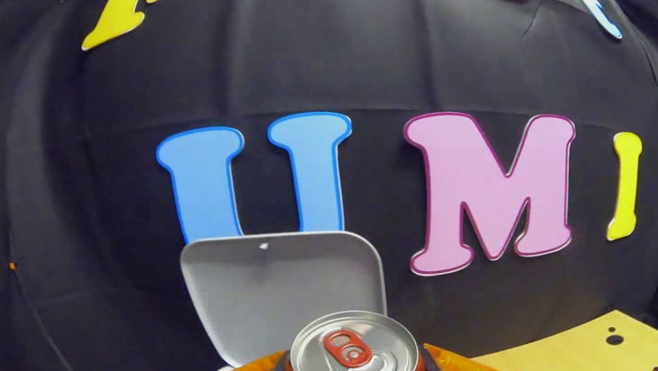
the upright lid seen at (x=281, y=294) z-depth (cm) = 25
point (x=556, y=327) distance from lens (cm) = 47
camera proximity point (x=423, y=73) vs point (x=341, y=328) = point (x=341, y=328)
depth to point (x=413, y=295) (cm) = 48
